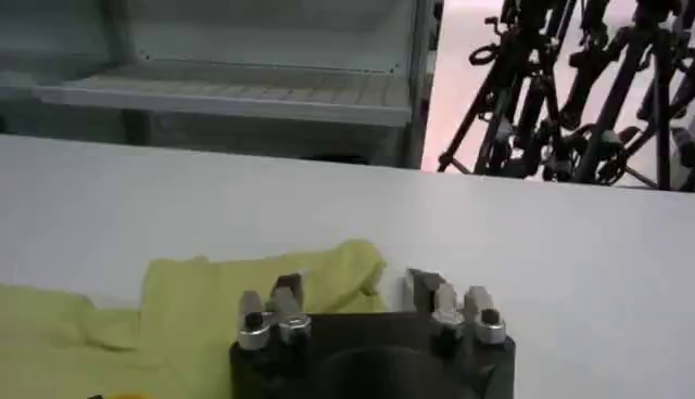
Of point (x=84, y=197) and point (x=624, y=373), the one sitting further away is point (x=84, y=197).
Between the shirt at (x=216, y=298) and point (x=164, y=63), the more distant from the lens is point (x=164, y=63).
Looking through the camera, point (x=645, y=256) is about 26.2 cm away.
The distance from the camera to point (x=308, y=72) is 107.4 cm.
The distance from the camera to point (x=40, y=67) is 88.4 cm.
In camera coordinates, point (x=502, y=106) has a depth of 84.0 cm.
